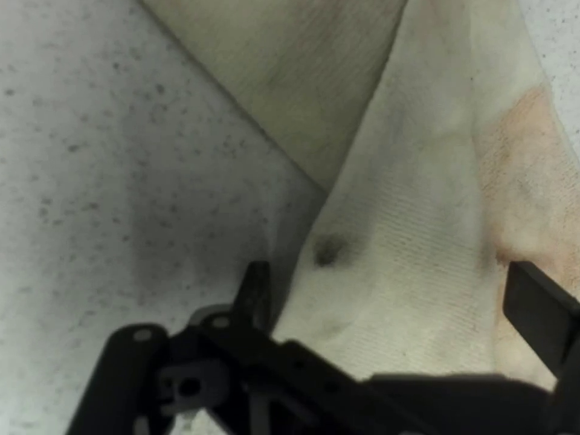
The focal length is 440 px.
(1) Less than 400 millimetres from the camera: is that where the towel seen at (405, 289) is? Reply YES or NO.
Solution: YES
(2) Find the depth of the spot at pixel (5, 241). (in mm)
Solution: About 122 millimetres.
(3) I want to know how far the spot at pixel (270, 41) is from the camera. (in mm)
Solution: Its depth is about 146 millimetres.
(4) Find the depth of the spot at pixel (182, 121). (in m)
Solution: Looks like 0.138 metres.
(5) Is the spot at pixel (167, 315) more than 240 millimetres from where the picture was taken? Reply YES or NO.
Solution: NO
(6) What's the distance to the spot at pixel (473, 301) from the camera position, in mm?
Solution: Roughly 193 millimetres from the viewpoint.
